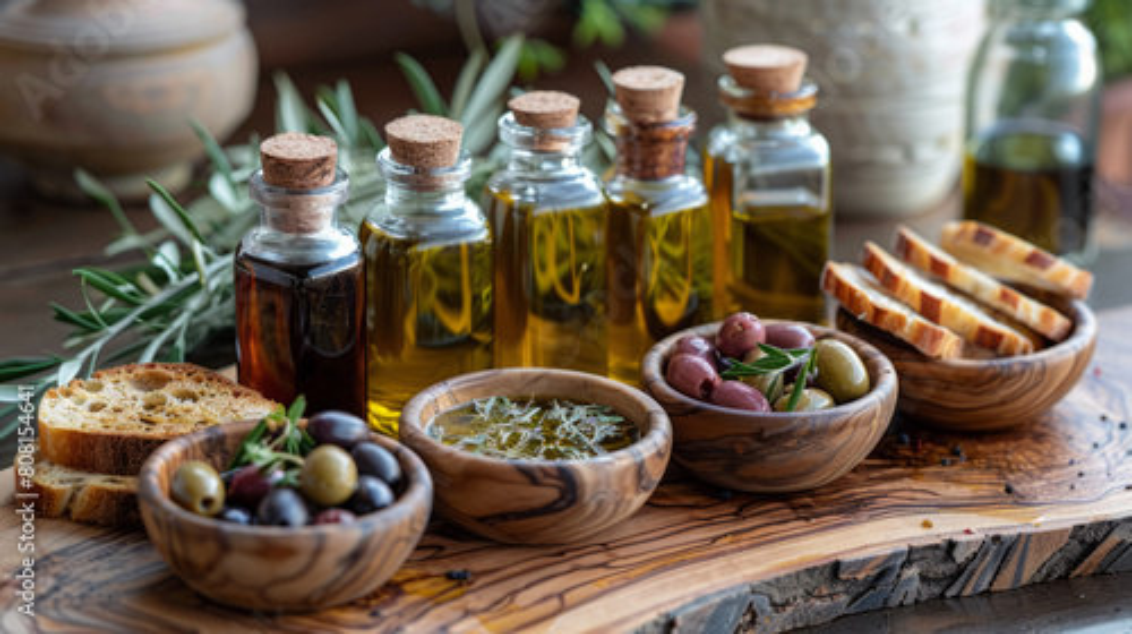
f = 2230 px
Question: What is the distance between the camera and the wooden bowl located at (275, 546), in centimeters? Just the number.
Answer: 84.3

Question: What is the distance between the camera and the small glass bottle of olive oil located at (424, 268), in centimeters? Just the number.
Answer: 99.2

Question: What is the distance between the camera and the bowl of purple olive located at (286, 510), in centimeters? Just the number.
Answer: 85.4

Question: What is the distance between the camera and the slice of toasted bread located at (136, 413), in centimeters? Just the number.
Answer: 97.9

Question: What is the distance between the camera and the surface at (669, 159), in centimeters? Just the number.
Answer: 104.2

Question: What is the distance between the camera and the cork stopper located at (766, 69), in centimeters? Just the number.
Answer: 106.3

